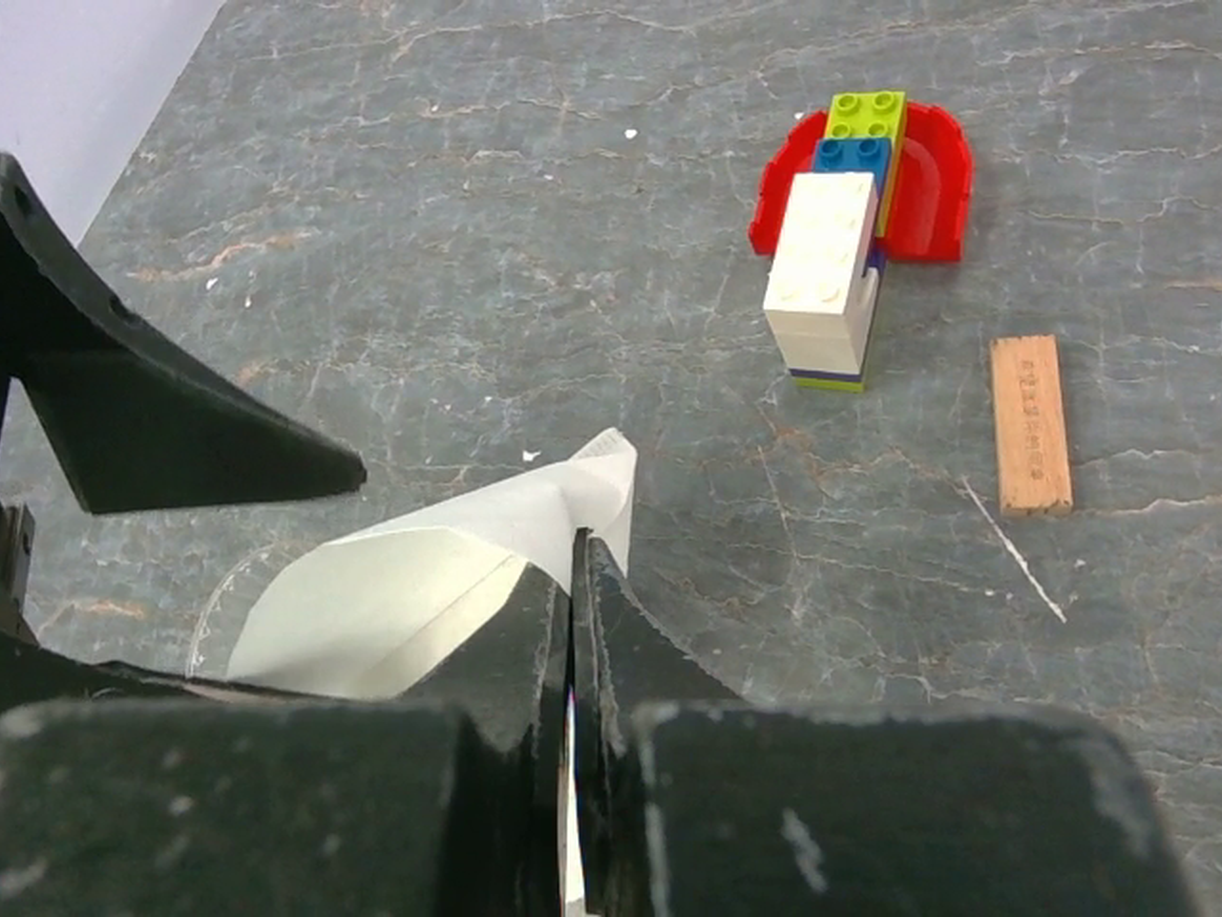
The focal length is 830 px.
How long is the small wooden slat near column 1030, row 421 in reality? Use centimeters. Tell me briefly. I'd put the small wooden slat near column 1030, row 421 at 7.4 cm.
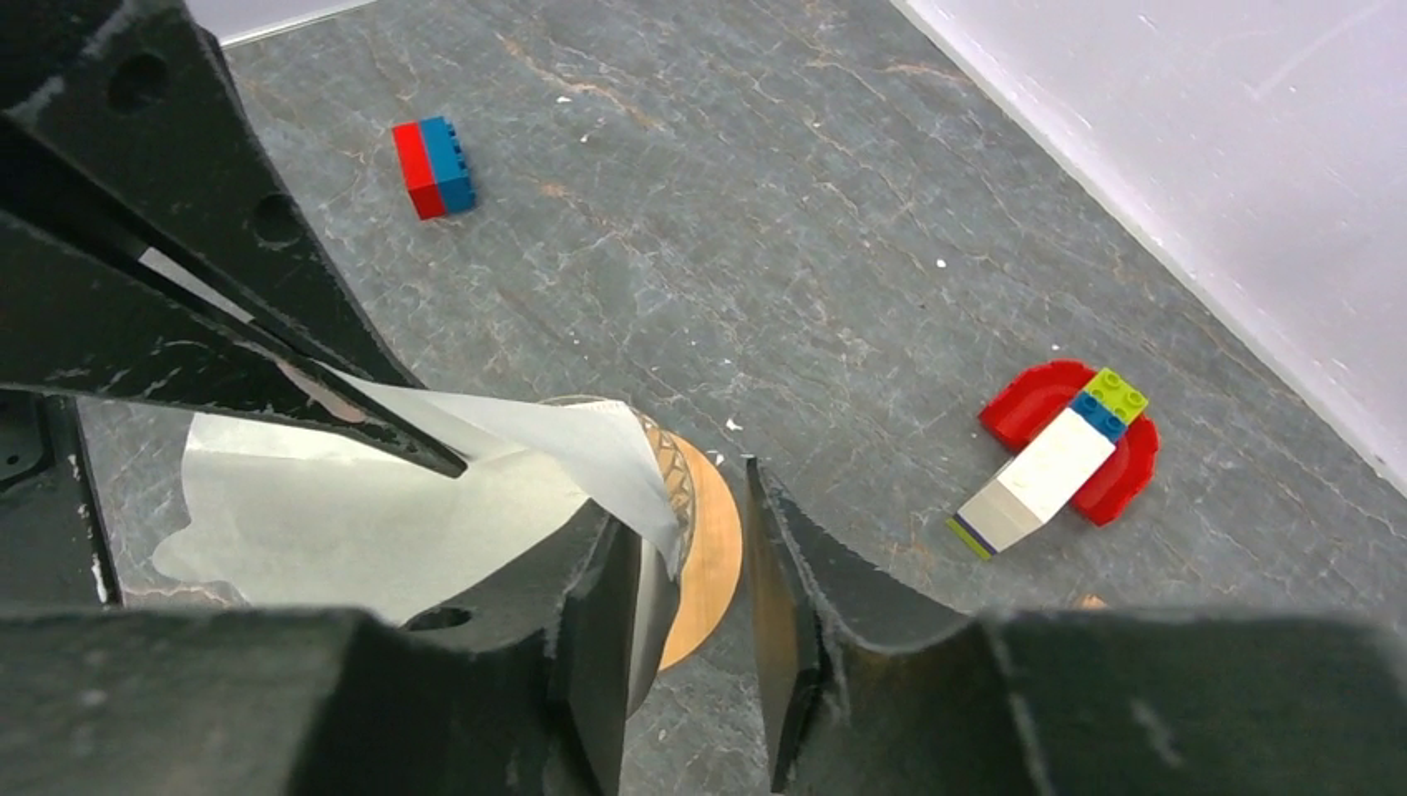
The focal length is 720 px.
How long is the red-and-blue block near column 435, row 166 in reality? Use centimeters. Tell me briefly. I'd put the red-and-blue block near column 435, row 166 at 7.2 cm.
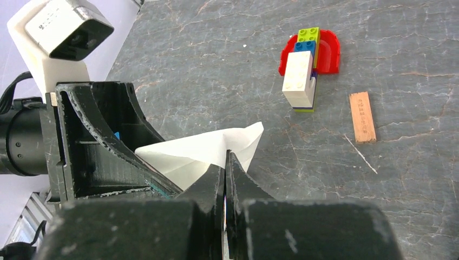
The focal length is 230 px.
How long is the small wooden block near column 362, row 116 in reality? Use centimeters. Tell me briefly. I'd put the small wooden block near column 362, row 116 at 7.4 cm.
